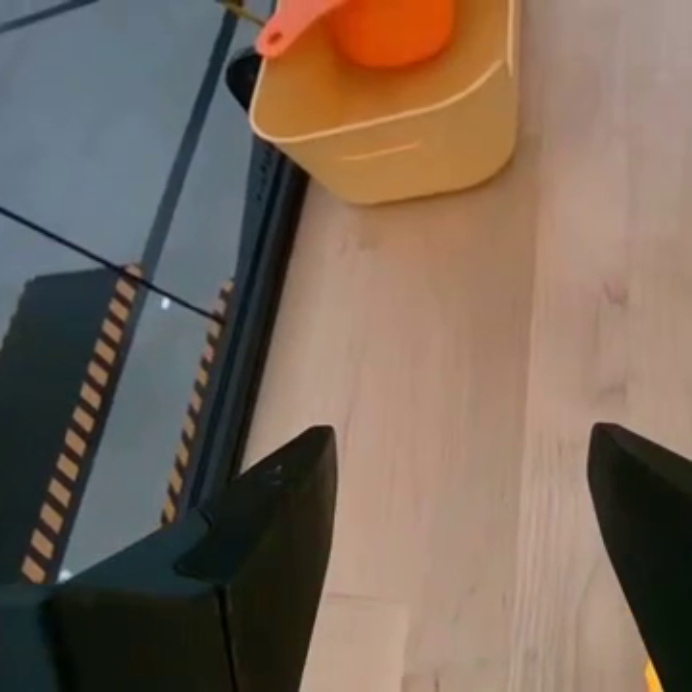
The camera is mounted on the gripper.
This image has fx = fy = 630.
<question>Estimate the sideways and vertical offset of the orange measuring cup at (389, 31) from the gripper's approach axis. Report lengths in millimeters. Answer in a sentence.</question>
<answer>To line the gripper up with the orange measuring cup at (389, 31) in its own frame, it should move 24 millimeters to the left and 111 millimeters up.</answer>
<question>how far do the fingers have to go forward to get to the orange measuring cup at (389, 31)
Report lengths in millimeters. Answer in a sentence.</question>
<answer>In the pointing direction, the distance still to close between the jaws and the orange measuring cup at (389, 31) is 331 millimeters.</answer>
